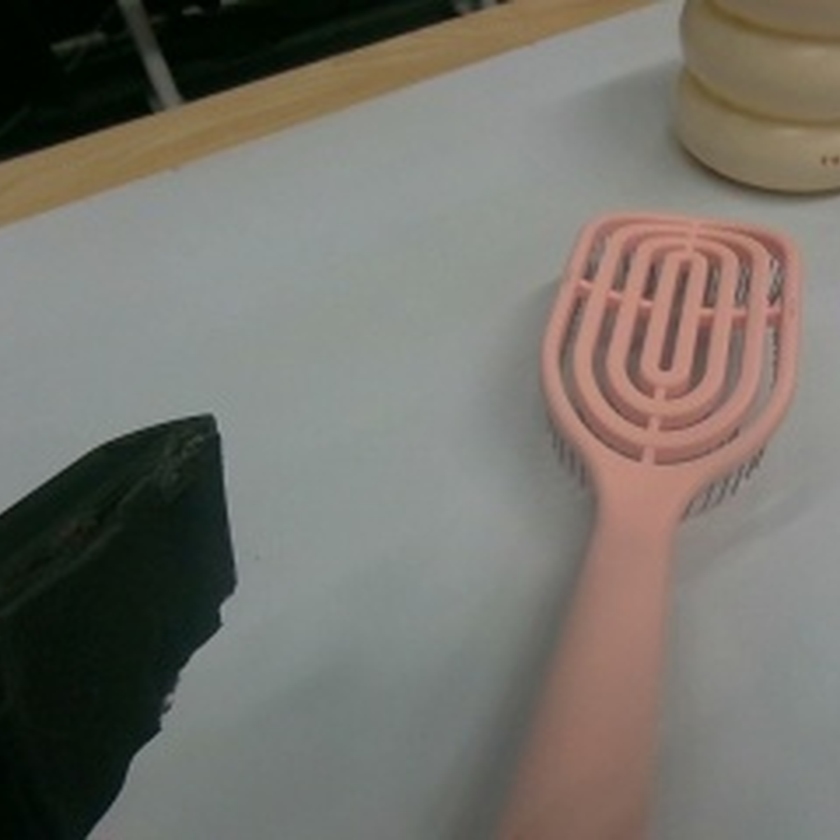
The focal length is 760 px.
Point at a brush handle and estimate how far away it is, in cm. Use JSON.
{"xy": [586, 775], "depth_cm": 14.7}
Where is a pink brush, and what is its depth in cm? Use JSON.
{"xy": [673, 323], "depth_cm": 23.7}
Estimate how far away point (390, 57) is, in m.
0.46
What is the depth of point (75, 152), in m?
0.40
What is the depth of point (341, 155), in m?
0.35
